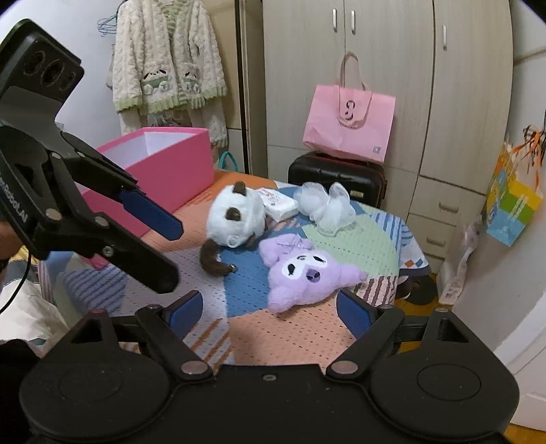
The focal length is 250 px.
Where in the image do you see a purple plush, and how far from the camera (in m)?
(303, 272), 0.242 m

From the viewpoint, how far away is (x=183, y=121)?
134.8 cm

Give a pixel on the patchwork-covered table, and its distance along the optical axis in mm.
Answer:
(293, 331), 226 mm

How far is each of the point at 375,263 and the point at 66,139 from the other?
0.34m

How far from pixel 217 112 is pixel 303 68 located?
54.6 cm

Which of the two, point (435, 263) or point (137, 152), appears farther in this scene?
point (435, 263)

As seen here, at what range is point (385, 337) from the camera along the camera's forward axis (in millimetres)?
71

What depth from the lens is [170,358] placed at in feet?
0.19

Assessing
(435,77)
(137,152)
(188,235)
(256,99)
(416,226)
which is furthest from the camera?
(256,99)

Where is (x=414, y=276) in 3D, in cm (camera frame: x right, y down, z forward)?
(29.3, 7.8, 44.6)

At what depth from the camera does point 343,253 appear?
1.021ft

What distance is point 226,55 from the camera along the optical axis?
3.410ft

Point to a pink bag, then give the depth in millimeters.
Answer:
(351, 125), 806 millimeters

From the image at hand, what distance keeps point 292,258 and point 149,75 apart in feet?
3.42

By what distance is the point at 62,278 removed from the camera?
272 millimetres

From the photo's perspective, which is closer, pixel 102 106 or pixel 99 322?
pixel 99 322

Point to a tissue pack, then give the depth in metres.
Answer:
(278, 202), 0.375 metres

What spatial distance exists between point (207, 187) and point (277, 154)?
759 mm

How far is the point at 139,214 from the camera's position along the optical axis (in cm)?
17.8

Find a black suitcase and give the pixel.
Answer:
(338, 174)

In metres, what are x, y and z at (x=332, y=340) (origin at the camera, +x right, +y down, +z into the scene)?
(0.059, 0.096, 0.217)

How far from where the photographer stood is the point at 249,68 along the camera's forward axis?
1.05 metres

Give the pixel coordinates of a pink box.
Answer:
(163, 164)
